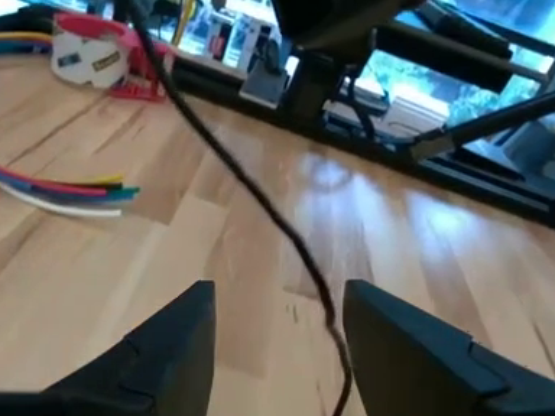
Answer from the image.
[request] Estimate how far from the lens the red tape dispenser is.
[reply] 48.6 cm.
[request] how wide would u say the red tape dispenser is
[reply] 10.9 cm.
